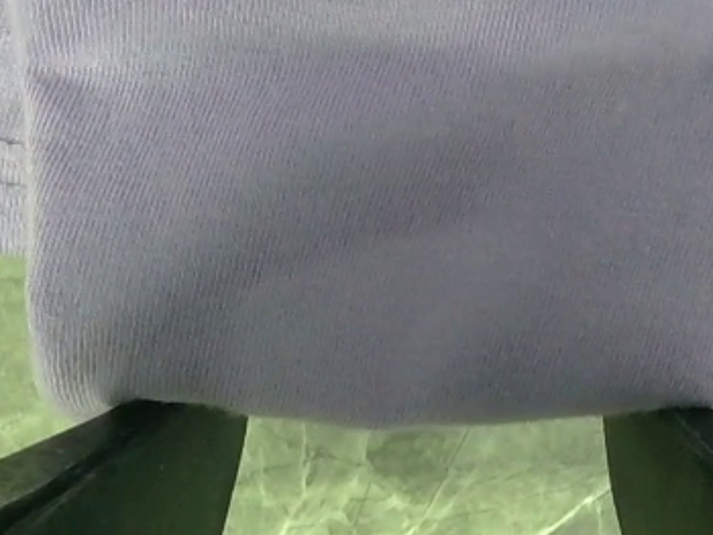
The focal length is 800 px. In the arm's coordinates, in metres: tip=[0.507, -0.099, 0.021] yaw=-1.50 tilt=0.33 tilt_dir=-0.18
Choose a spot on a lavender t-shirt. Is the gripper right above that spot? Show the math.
Lavender t-shirt: at (455, 88)
Spot straight below the gripper: (421, 365)
Gap right in the image ≈ 0.005 m
Gap up in the image ≈ 0.058 m
Image right, in the arm's axes = (cos(yaw), sin(yaw)) = (cos(-1.50), sin(-1.50)) = (0.071, -0.997)
Image up, in the arm's axes = (-sin(yaw), cos(yaw)) = (0.997, 0.071)
Move = gap right × image right + gap up × image up = 0.005 × (0.071, -0.997) + 0.058 × (0.997, 0.071) = (0.058, -0.001) m
Goal = tip + move = (0.507, -0.099) + (0.058, -0.001) = (0.565, -0.100) m
Distance to move = √(0.058² + (-0.001)²) = 0.058 m
Lined up (within 0.02 m)? 0.058 ≥ 0.02, so no
